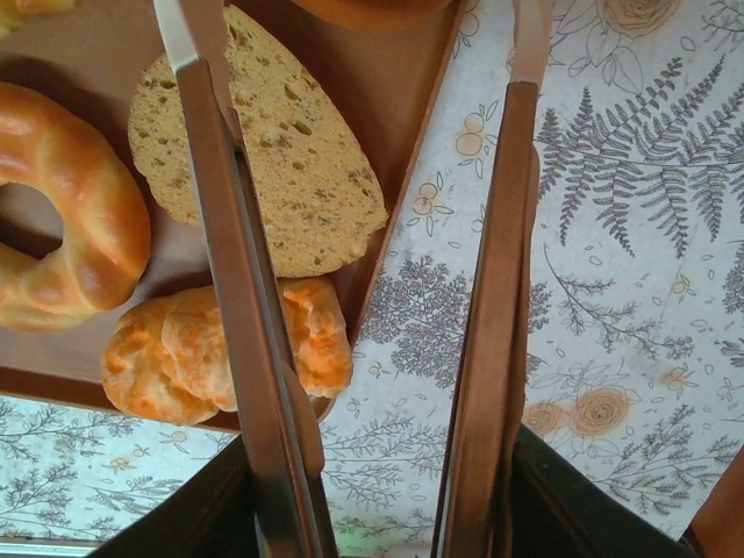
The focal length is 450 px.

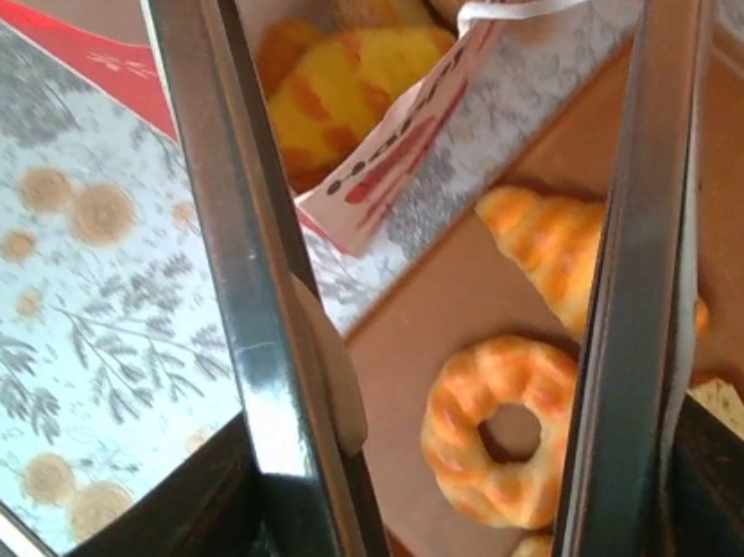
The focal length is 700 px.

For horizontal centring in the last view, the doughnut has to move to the left.
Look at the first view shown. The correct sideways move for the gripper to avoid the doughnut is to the right.
